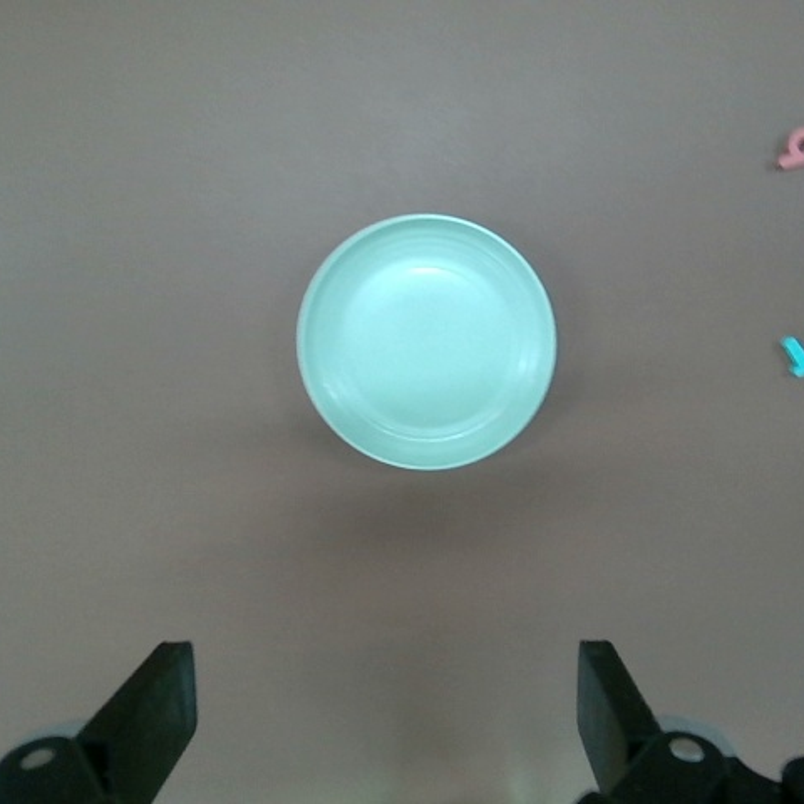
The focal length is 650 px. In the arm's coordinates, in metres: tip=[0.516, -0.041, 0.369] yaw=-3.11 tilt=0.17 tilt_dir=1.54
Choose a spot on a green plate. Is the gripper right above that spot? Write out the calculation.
Green plate: pixel (429, 342)
Where the gripper would land: (420, 367)
Offset right in the picture ≈ 0.008 m
Offset up in the picture ≈ 0.020 m
Picture right, in the arm's axes = (cos(yaw), sin(yaw)) = (cos(-3.11), sin(-3.11)) = (-1.000, -0.032)
Picture up, in the arm's axes = (-sin(yaw), cos(yaw)) = (0.032, -1.000)
Move = offset right × picture right + offset up × picture up = 0.008 × (-1.000, -0.032) + 0.020 × (0.032, -1.000) = (-0.007, -0.020) m
New position = tip + move = (0.516, -0.041) + (-0.007, -0.020) = (0.509, -0.061) m
Length of the move = √((-0.007)² + (-0.020)²) = 0.021 m
Lined up (within 0.02 m)? 0.021 ≥ 0.02, so no
